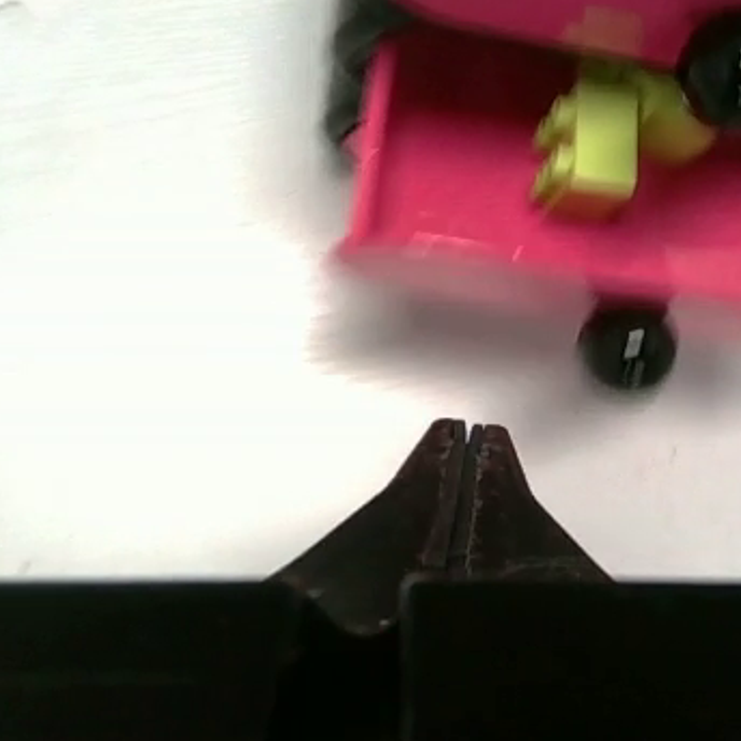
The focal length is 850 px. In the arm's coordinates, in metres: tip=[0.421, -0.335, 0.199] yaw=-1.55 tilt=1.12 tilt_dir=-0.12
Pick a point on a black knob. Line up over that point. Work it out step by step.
Black knob: pixel (739, 65)
Where the gripper would land: (359, 491)
Gap right in the image ≈ 0.069 m
Gap up in the image ≈ 0.095 m
Image right, in the arm's axes = (cos(yaw), sin(yaw)) = (cos(-1.55), sin(-1.55)) = (0.021, -1.000)
Image up, in the arm's axes = (-sin(yaw), cos(yaw)) = (1.000, 0.021)
Move = gap right × image right + gap up × image up = 0.069 × (0.021, -1.000) + 0.095 × (1.000, 0.021) = (0.096, -0.067) m
Goal = tip + move = (0.421, -0.335) + (0.096, -0.067) = (0.517, -0.402) m
Distance to move = √(0.096² + (-0.067)²) = 0.117 m
Already lined up (within 0.02 m)? 0.117 ≥ 0.02, so no
